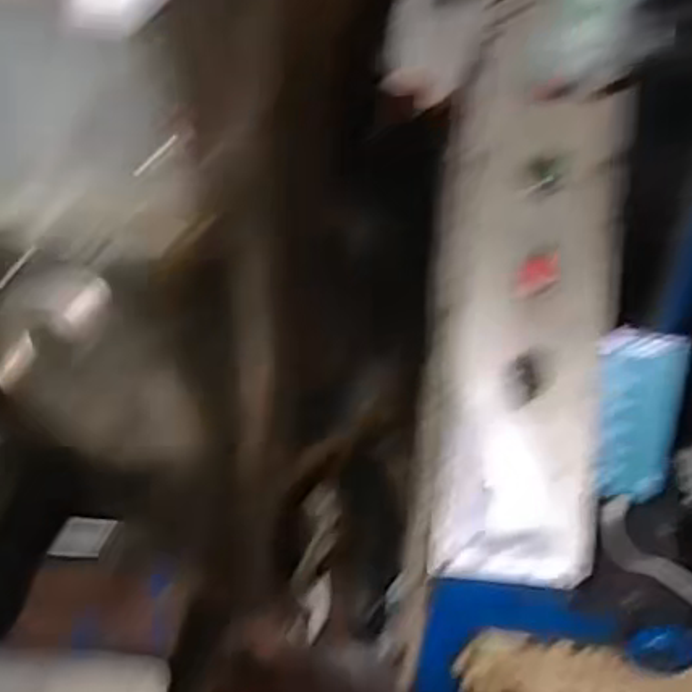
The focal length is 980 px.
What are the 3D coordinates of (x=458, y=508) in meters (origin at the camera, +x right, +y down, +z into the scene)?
(0.097, 0.142, 0.854)

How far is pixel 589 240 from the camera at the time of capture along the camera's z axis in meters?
0.87

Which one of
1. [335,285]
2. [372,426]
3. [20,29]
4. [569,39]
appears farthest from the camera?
[335,285]

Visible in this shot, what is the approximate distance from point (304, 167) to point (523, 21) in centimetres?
70.0

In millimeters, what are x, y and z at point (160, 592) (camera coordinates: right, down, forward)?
(-147, 196, 757)

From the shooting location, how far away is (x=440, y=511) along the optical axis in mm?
863

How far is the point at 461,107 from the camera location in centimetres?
92.4

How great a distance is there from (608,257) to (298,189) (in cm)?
75.6

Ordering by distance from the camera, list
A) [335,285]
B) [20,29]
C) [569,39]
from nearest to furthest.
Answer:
[20,29] → [569,39] → [335,285]

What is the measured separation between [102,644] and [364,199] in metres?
0.97

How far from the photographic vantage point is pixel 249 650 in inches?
43.10

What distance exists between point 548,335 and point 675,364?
0.12 metres

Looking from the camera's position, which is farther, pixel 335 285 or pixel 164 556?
pixel 335 285

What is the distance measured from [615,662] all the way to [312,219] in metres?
0.90

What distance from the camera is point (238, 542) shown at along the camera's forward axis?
788mm

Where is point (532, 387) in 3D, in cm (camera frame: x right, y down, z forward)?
(16.3, 3.7, 87.0)

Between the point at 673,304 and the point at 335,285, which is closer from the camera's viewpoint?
the point at 673,304

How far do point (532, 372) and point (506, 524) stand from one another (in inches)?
5.30

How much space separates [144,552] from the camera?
0.85 m

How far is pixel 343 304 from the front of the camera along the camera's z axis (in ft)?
5.16

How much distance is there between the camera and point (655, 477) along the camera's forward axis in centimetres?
92.6

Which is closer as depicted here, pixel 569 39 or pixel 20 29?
pixel 20 29

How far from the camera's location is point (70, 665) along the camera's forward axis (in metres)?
0.63
